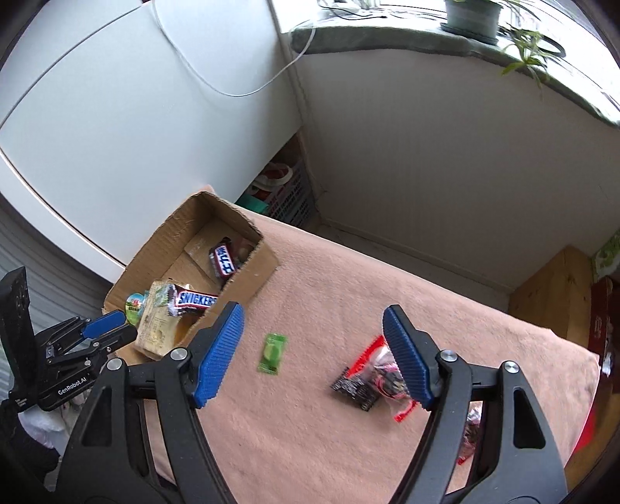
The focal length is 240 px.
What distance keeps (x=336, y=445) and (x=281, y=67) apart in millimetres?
754

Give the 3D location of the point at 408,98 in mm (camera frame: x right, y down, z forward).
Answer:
(222, -335, 441)

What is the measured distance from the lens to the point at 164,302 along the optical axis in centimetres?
26.6

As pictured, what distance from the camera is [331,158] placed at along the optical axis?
759 millimetres

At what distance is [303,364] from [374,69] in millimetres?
573

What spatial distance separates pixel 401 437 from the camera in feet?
0.573

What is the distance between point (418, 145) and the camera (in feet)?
1.767

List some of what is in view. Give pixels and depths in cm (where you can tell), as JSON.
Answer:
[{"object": "green candy", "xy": [273, 353], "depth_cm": 24.6}, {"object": "wooden cabinet", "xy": [550, 287]}, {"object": "box", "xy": [248, 287], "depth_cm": 26.6}, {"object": "red-wrapped sweets", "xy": [371, 378], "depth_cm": 19.4}, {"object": "plastic basket", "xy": [283, 194], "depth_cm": 79.1}]

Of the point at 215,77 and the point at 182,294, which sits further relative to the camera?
the point at 215,77

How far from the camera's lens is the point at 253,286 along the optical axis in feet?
0.904

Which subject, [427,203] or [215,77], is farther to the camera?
[427,203]

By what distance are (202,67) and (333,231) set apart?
90.2 cm

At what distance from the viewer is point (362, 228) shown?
1.015 metres

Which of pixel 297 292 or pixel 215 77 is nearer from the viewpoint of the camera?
pixel 297 292

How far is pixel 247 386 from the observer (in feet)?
0.766

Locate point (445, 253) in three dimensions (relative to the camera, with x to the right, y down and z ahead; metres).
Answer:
(0.533, 0.035, 0.845)

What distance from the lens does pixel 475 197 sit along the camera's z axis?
1.832 feet

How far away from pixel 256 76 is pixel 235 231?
0.394m
